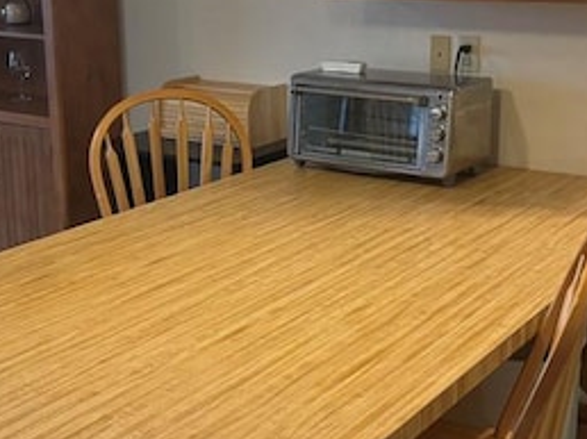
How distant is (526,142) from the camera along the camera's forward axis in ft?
10.1

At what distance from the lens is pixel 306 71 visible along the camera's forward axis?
3.34m

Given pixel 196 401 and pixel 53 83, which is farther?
pixel 53 83

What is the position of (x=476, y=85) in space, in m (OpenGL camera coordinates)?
(0.49, 0.36, -2.91)

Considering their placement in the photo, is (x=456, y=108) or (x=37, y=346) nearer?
(x=37, y=346)

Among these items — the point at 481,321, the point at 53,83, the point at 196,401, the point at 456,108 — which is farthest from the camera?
the point at 53,83

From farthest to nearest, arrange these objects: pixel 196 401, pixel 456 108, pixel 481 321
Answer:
pixel 456 108 → pixel 481 321 → pixel 196 401

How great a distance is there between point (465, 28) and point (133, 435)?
6.42 feet

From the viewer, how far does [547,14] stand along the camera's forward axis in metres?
2.95

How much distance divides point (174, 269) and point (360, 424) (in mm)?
786

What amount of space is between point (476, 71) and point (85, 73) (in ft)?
4.55

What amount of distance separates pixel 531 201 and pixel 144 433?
1.50 metres

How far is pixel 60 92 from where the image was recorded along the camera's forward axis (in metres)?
3.65

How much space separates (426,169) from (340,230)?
46 cm

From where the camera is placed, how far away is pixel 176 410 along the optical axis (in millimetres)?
1545

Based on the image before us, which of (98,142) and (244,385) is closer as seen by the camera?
(244,385)

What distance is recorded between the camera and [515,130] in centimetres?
309

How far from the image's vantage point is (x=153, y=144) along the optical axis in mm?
3023

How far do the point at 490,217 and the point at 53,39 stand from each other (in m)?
1.75

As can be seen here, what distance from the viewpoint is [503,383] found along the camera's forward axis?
2.25 meters

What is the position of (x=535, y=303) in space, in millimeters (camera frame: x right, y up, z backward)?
(436, -151, -1966)

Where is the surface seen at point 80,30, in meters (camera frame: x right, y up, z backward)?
(-0.72, 0.64, -3.68)

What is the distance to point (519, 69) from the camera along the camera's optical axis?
3036 mm
